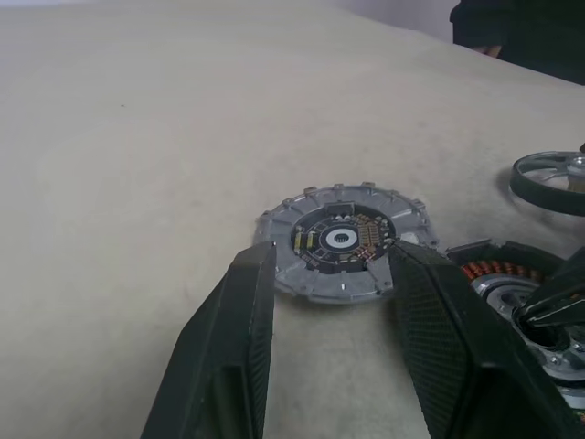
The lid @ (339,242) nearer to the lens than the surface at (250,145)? Yes.
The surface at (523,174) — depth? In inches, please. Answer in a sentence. From the viewpoint of this photo, the surface at (523,174) is 9.1 inches away.
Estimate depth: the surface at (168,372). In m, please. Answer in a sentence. The estimated depth of the surface at (168,372) from the camera is 0.062 metres.
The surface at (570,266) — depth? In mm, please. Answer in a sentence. Looking through the camera, the surface at (570,266) is about 121 millimetres away.
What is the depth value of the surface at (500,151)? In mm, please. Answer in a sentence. The distance from the camera to the surface at (500,151) is 277 millimetres.
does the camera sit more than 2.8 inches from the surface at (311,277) Yes.
